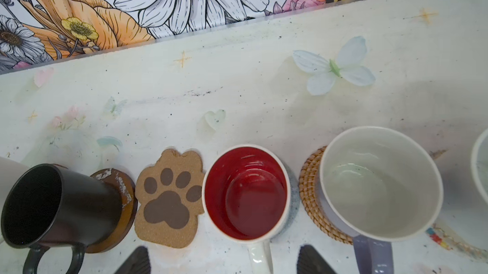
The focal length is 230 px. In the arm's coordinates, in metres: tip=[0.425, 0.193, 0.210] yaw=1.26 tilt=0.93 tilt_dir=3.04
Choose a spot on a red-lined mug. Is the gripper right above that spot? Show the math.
Red-lined mug: at (244, 193)
Spot straight below the gripper: (262, 247)
Offset right in the image ≈ -0.027 m
Offset up in the image ≈ 0.055 m
Image right, in the arm's axes = (cos(yaw), sin(yaw)) = (cos(1.26), sin(1.26)) = (0.306, 0.952)
Image up, in the arm's axes = (-sin(yaw), cos(yaw)) = (-0.952, 0.306)
Move = offset right × image right + offset up × image up = -0.027 × (0.306, 0.952) + 0.055 × (-0.952, 0.306) = (-0.061, -0.009) m
Target = tip + move = (0.425, 0.193) + (-0.061, -0.009) = (0.364, 0.184) m
Length of the move = √((-0.061)² + (-0.009)²) = 0.062 m
Lined up (within 0.02 m)? 0.062 ≥ 0.02, so no
